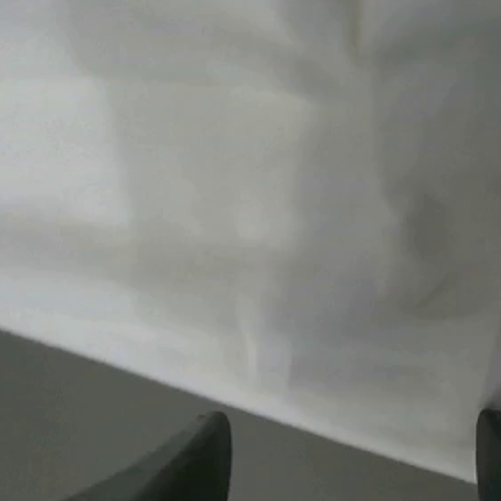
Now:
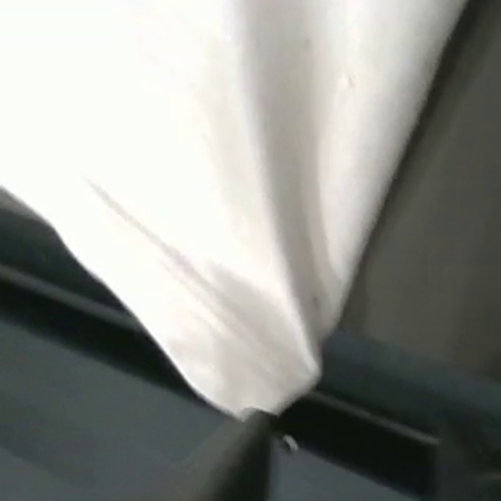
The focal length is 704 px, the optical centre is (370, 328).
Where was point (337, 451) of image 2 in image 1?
out of view
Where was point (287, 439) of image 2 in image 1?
out of view
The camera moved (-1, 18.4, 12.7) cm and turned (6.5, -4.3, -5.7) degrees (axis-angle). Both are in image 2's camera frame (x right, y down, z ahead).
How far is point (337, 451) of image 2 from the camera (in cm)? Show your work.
Same point in image 1: out of view, so can't triangulate
Estimated depth: about 17.7 cm
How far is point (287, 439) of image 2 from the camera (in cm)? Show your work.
Same point in image 1: out of view, so can't triangulate
Estimated depth: about 18.4 cm
